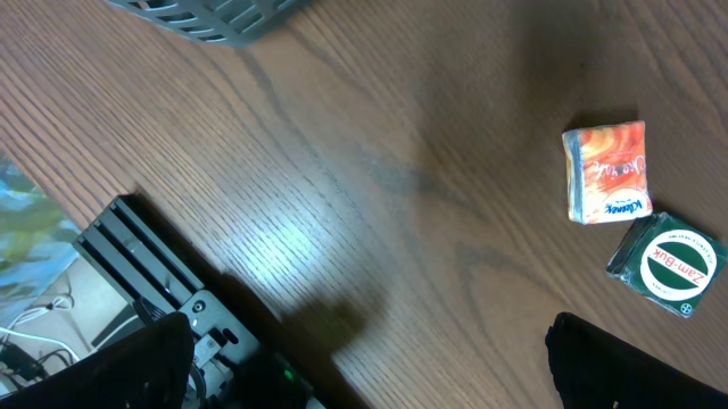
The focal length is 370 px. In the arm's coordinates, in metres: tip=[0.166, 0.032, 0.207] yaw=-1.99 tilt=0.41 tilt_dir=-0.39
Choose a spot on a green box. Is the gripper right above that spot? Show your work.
Green box: pixel (668, 260)
Where the gripper would land: (368, 232)
Offset right in the picture ≈ 0.232 m
Offset up in the picture ≈ -0.017 m
Picture right, in the arm's axes = (cos(yaw), sin(yaw)) = (cos(-1.99), sin(-1.99)) = (-0.407, -0.913)
Picture up, in the arm's axes = (-sin(yaw), cos(yaw)) = (0.913, -0.407)
Move = offset right × picture right + offset up × picture up = 0.232 × (-0.407, -0.913) + (-0.017) × (0.913, -0.407) = (-0.110, -0.205) m
New position = tip + move = (0.166, 0.032) + (-0.110, -0.205) = (0.056, -0.173) m
Length of the move = √((-0.110)² + (-0.205)²) = 0.233 m
Lined up (within 0.02 m)? 0.233 ≥ 0.02, so no
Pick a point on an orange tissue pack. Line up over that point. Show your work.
Orange tissue pack: pixel (605, 148)
Where the gripper would land: (368, 232)
Offset right in the picture ≈ 0.175 m
Offset up in the picture ≈ 0.068 m
Picture right, in the arm's axes = (cos(yaw), sin(yaw)) = (cos(-1.99), sin(-1.99)) = (-0.407, -0.913)
Picture up, in the arm's axes = (-sin(yaw), cos(yaw)) = (0.913, -0.407)
Move = offset right × picture right + offset up × picture up = 0.175 × (-0.407, -0.913) + 0.068 × (0.913, -0.407) = (-0.009, -0.187) m
New position = tip + move = (0.166, 0.032) + (-0.009, -0.187) = (0.157, -0.155) m
Length of the move = √((-0.009)² + (-0.187)²) = 0.187 m
Lined up already (within 0.02 m)? 0.187 ≥ 0.02, so no
